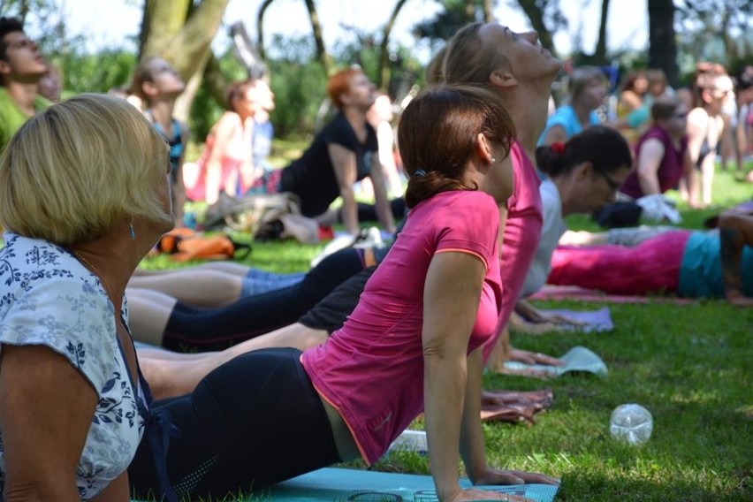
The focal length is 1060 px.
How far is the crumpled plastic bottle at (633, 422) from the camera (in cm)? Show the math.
Edge pixels: (609, 424), (653, 424)
True span ≈ 16.5 cm
Apparent span = 653 - 609 = 44 px
Depth = focal length × true span / apparent span = 1060 × 16.5 / 44 = 397.5 cm
